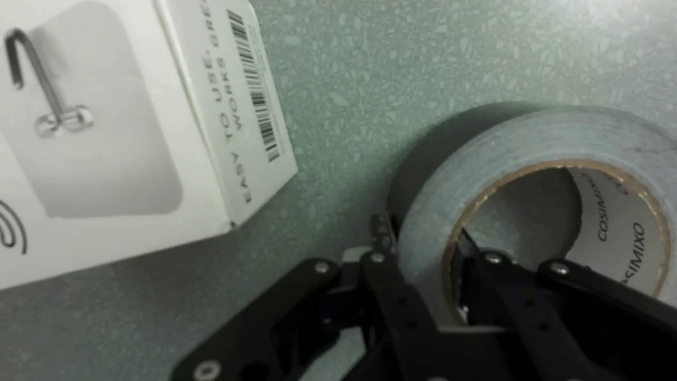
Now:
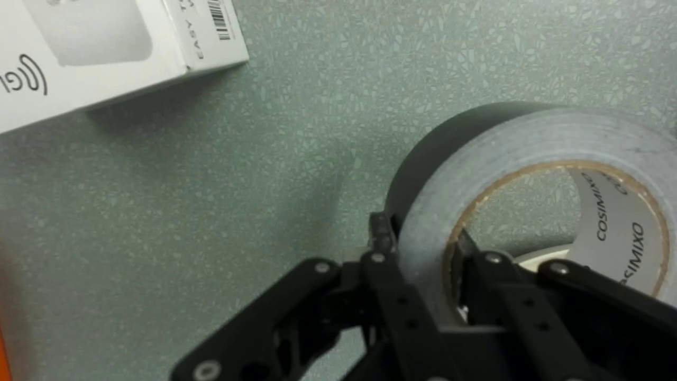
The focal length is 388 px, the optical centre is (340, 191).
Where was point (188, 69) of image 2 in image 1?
[232, 225]
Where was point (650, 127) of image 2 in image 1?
moved
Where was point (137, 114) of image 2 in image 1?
hidden
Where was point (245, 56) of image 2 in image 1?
[294, 170]
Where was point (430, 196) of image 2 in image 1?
moved
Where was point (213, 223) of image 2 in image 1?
hidden
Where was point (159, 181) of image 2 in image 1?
[174, 311]
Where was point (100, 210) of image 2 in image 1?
[98, 344]
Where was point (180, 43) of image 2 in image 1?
[223, 190]
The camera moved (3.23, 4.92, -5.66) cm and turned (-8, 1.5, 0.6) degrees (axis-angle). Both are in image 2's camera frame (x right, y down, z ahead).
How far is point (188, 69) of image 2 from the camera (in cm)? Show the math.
Same point in image 1: (232, 225)
Lens distortion: small
With the camera's turn undone = (232, 225) rotated by (8, -1.5, -0.6) degrees = (221, 172)
Disparity in y = 172 - 69 = 103 px
Pixels from centre = 172 - 191 = -19 px
Depth = (focal length * move down - pixels from centre * move ahead) / disparity = (388 * 4.92 - (-19) * (-5.66)) / 103 = (1908.96 - 107.54) / 103 = 1801.42 / 103 = 17.5 cm
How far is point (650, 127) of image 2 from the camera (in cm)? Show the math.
Same point in image 1: it moved, so can't triangulate
Estimated depth ≈ 12.5 cm
